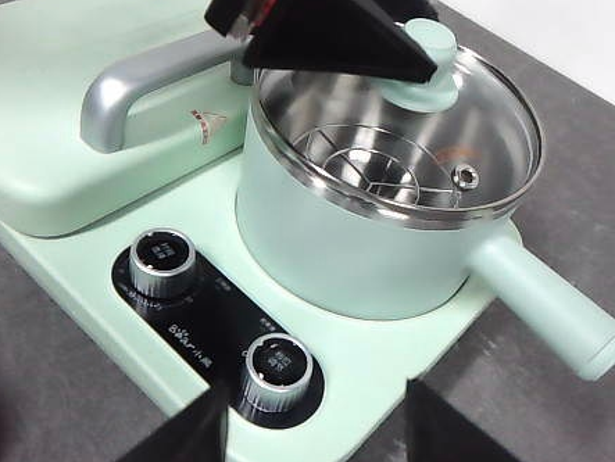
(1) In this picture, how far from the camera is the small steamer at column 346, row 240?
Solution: 30.3 cm.
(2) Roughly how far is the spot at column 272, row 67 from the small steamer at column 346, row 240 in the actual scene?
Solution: 9.0 cm.
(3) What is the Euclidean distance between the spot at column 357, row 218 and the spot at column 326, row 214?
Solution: 1.5 cm.
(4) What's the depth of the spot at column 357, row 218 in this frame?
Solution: 29.1 cm.
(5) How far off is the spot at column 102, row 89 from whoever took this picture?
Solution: 32.9 cm.
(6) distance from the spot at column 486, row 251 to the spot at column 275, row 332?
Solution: 11.6 cm.
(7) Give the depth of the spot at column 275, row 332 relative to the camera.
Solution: 32.8 cm.
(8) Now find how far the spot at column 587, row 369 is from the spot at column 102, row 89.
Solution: 27.7 cm.
